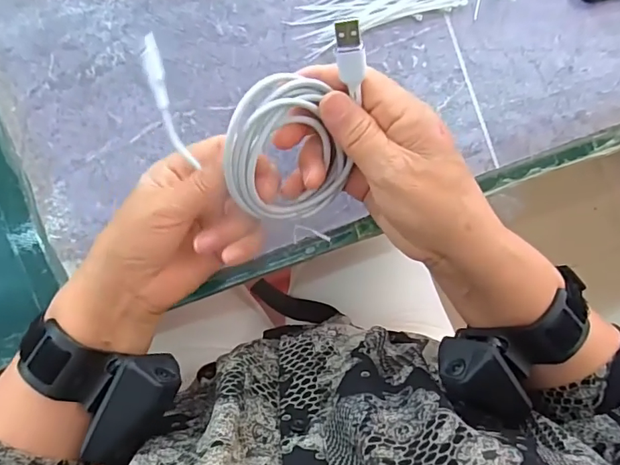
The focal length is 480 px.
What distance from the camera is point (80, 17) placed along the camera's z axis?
34.5cm

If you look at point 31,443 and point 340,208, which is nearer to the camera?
point 31,443

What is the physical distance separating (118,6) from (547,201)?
1274 mm

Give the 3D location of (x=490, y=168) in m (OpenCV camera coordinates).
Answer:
(0.144, -0.051, 0.381)

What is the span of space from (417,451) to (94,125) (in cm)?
30.1

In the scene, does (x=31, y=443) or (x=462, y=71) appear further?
(x=462, y=71)

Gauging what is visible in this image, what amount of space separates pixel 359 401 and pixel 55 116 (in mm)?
288

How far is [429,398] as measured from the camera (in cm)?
25.9

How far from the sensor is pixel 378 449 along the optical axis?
0.22 meters

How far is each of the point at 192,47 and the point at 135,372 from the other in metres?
0.23

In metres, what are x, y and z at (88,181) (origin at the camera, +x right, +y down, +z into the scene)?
(-0.160, -0.037, 0.347)

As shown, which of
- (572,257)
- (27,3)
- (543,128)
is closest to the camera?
(27,3)

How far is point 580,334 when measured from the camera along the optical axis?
27.4cm

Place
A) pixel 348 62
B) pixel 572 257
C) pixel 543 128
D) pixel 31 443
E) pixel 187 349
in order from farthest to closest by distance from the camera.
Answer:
1. pixel 572 257
2. pixel 187 349
3. pixel 543 128
4. pixel 31 443
5. pixel 348 62

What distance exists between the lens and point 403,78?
1.221 feet

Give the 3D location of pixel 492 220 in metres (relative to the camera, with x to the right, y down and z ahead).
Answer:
(0.098, -0.007, 0.256)

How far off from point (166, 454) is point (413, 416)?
14.0 cm

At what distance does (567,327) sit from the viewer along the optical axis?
27.2cm

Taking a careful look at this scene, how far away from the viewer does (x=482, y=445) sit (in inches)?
8.39

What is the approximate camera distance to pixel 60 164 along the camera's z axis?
0.34 m

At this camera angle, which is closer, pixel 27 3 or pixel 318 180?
pixel 318 180

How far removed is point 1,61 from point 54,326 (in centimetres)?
20.1

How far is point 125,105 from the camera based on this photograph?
13.79 inches
